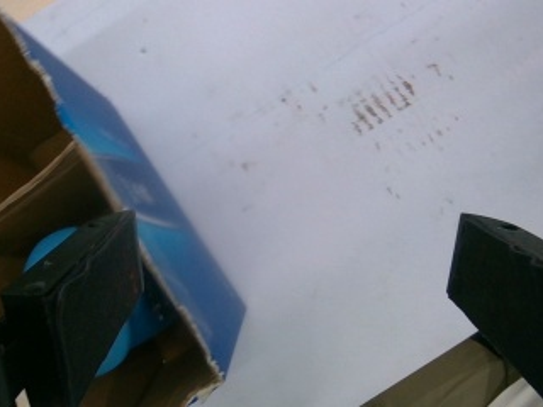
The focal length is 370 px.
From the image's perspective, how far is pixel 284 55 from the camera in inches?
14.55

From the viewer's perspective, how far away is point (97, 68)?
0.365m

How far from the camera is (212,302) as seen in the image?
0.260m

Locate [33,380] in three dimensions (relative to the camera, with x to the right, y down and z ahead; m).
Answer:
(-0.042, 0.031, 0.063)

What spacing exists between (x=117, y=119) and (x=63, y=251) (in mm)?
296

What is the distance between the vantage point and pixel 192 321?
0.645 ft

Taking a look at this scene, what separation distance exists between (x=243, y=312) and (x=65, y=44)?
1.053 ft

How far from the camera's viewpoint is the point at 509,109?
0.372 m

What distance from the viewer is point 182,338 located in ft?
1.129

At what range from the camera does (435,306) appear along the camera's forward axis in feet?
1.196

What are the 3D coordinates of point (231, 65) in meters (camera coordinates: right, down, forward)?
(-0.040, -0.139, 0.368)

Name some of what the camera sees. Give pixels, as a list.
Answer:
- blue-capped bottle (44,248)

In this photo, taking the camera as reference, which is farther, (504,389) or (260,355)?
(504,389)

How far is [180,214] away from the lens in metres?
0.342

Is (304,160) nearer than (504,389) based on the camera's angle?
Yes

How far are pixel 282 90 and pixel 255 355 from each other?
0.262 m

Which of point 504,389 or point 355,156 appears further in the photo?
point 504,389

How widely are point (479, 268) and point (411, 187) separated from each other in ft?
0.971
